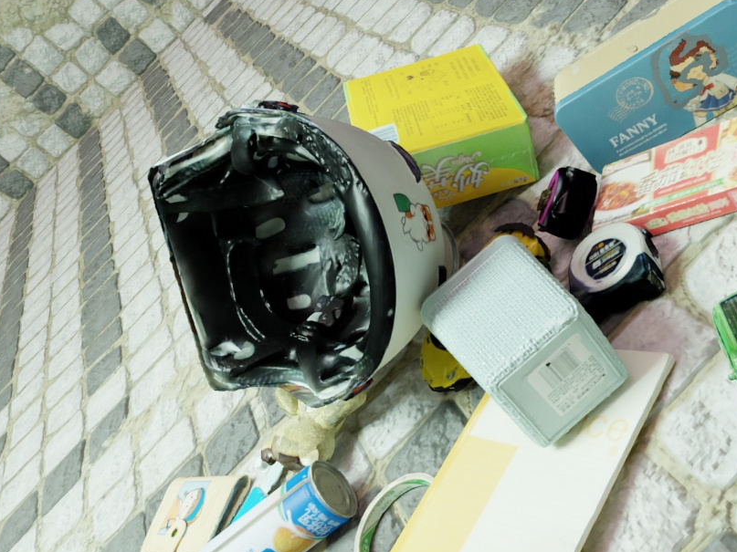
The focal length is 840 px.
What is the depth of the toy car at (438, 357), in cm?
68.3
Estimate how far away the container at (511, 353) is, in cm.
56.5
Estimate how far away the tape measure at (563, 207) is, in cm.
67.8
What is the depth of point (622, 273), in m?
0.599
